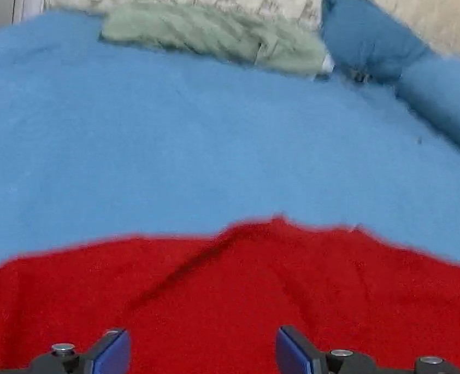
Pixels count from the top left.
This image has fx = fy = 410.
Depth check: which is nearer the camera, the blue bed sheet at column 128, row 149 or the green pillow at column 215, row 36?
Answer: blue bed sheet
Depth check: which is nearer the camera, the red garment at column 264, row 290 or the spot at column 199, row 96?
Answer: red garment at column 264, row 290
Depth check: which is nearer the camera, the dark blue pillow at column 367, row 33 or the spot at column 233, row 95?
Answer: spot at column 233, row 95
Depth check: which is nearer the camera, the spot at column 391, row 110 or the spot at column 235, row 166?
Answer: spot at column 235, row 166
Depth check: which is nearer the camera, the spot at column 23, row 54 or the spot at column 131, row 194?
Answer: spot at column 131, row 194
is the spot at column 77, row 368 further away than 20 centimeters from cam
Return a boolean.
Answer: false
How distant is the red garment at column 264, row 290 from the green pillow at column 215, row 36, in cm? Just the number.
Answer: 91.6
